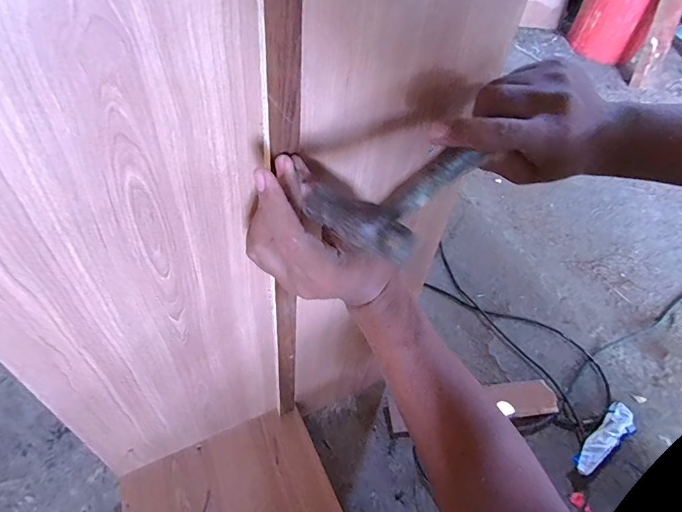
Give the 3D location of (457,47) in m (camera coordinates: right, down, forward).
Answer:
(0.097, -0.174, 0.334)

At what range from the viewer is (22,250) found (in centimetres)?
28.0

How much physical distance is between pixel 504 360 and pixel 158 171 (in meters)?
0.78

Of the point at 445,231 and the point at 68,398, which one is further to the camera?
the point at 445,231

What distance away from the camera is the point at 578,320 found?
94.7 cm

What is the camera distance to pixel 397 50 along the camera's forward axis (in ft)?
1.01

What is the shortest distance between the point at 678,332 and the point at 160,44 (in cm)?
124.9

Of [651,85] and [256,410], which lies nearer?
[256,410]

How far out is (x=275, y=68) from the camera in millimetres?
258

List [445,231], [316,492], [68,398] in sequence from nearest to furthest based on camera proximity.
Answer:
[68,398], [316,492], [445,231]

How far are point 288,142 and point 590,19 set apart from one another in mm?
2503

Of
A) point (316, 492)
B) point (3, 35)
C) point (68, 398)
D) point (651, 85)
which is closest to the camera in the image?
point (3, 35)

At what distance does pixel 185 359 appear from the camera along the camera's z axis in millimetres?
456

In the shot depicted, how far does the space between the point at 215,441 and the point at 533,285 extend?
0.82m

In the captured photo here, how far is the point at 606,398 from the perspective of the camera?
794 mm

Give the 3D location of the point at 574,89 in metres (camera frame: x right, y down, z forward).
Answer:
(0.174, -0.124, 0.298)

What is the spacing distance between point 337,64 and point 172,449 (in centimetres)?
55.8

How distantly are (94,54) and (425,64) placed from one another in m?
0.24

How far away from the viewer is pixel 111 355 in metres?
0.40

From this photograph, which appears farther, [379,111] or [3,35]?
[379,111]

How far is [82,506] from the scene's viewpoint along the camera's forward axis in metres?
0.61

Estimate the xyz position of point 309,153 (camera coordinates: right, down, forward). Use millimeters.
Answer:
(-27, -87, 339)

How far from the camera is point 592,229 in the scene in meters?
1.24
